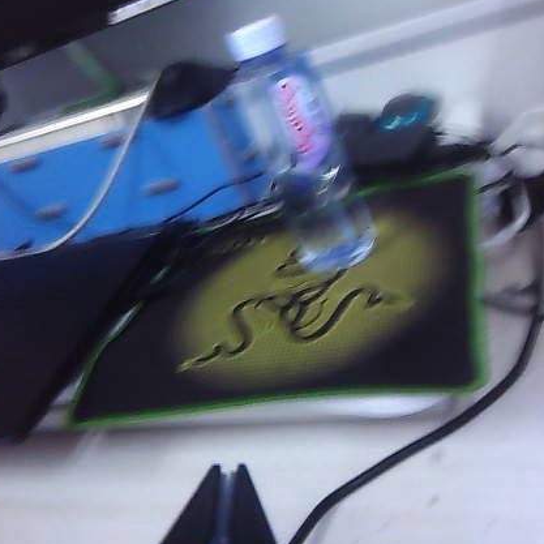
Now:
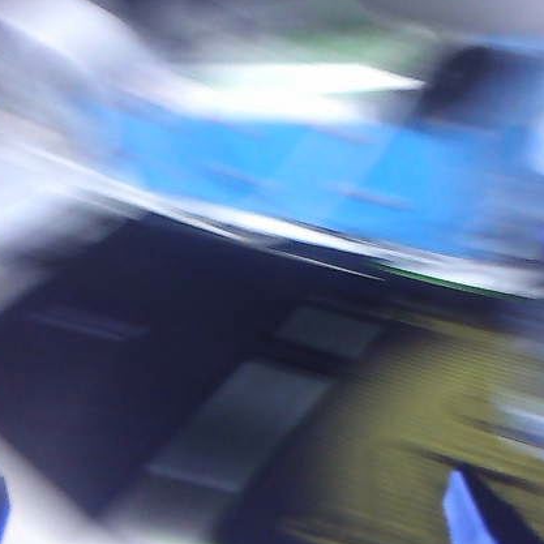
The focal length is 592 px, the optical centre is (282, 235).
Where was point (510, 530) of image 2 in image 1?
on the gripper
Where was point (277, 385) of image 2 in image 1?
[141, 311]
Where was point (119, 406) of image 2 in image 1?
[10, 357]
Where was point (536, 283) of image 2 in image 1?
hidden
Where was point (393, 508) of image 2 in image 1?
[239, 330]
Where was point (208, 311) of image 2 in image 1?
[72, 285]
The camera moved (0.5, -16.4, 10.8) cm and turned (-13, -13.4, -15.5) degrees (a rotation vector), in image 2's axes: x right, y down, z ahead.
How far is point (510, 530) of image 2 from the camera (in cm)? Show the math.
Match in image 1: it moves with the camera, so can't triangulate
Depth ≈ 8.1 cm
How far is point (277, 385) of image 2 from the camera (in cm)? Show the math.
Match in image 1: (141, 311)
Lens distortion: small
Without the rotation = (141, 311) rotated by (13, 13.4, 15.5) degrees = (284, 156)
Disparity in y = 156 - 385 = -229 px
Pixels from centre = 156 - 235 = -79 px
Depth = (focal length * move down - pixels from centre * move ahead) / disparity = (592 * (-16.4) - (-79) * 10.8) / (-229) = (-9708.8 - (-853.2)) / (-229) = -8855.6 / (-229) = 38.7 cm
